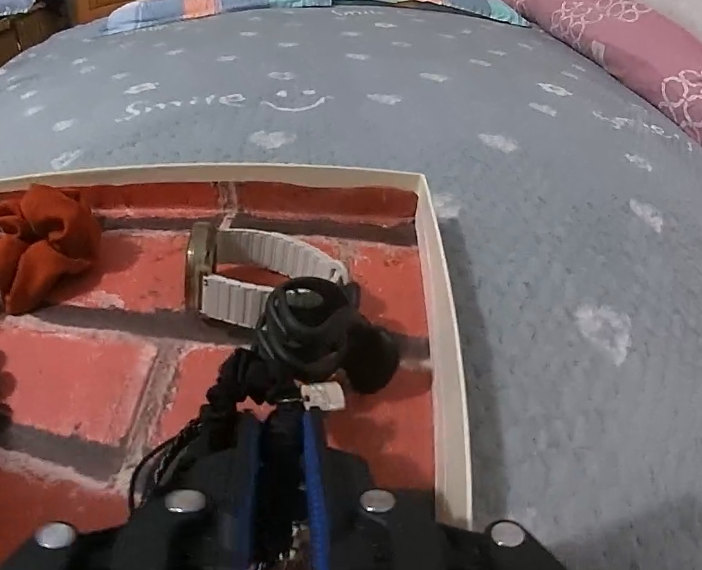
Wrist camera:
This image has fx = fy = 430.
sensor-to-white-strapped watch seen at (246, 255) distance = 217 mm
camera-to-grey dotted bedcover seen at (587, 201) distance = 298 mm
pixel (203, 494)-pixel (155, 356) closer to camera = pixel (203, 494)
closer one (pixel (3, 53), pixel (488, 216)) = pixel (488, 216)
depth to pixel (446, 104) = 435 mm
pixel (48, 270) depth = 188 mm
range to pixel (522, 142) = 370 mm
